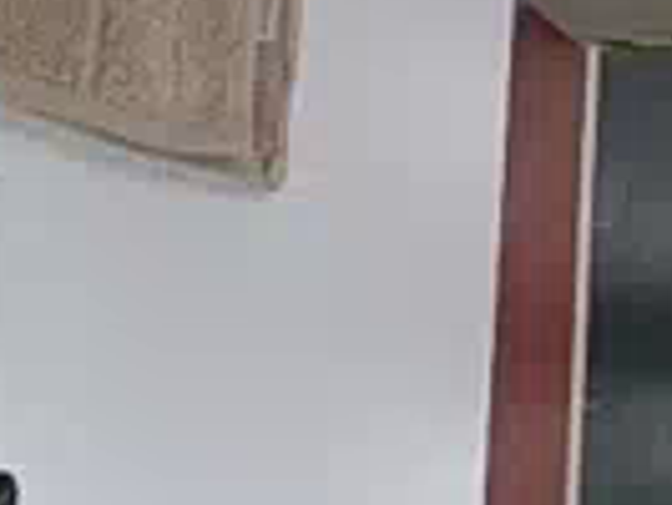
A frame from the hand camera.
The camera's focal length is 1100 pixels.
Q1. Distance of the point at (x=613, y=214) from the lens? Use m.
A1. Depth: 3.338 m.

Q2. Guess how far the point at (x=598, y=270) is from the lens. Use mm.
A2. It's about 3210 mm away.

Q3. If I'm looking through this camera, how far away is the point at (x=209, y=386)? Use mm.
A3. About 360 mm from the camera.

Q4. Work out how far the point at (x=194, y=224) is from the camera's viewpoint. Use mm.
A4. Maybe 352 mm.

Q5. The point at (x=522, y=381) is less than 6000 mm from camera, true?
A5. Yes.

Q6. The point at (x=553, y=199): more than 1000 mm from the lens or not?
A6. Yes.

